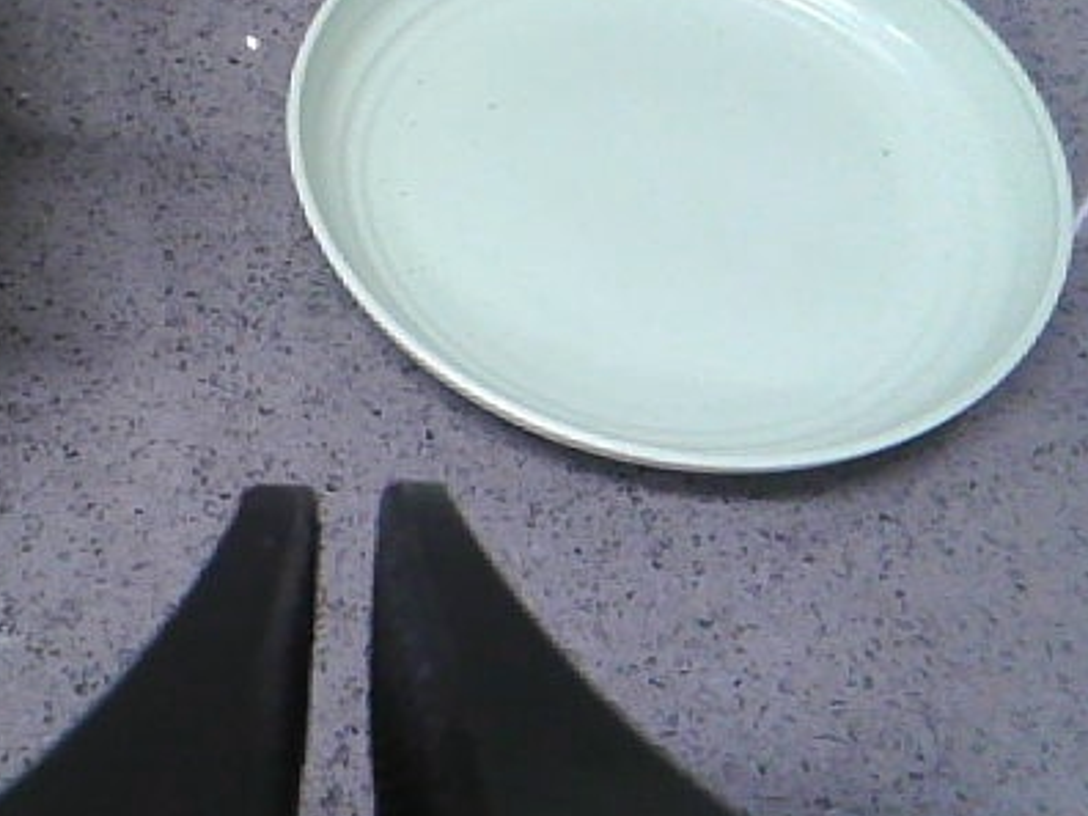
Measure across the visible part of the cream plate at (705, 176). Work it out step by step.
Real size ~ 19.3 cm
Edges: (289, 117), (1070, 229)
Apparent size = sqrt((1070 - 289)**2 + (229 - 117)**2) = 789 px
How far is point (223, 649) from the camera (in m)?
0.09
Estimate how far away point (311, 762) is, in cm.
28.0
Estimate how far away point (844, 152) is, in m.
0.37
